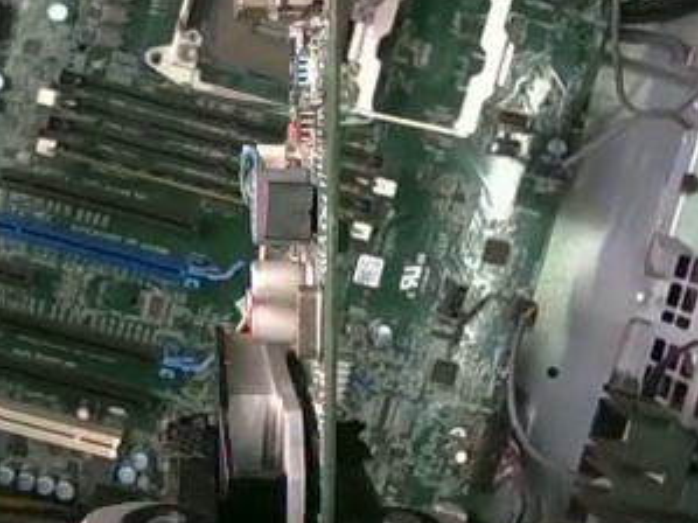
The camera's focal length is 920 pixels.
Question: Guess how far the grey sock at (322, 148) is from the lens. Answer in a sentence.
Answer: I can't see the grey sock here.

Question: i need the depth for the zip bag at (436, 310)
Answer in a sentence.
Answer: I don't see a zip bag.

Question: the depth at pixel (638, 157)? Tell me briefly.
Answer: 437 mm from the camera.

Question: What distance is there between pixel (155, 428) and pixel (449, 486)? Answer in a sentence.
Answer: It's about 135 mm.

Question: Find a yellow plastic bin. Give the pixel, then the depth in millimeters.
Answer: I don't see the yellow plastic bin anywhere in the frame.

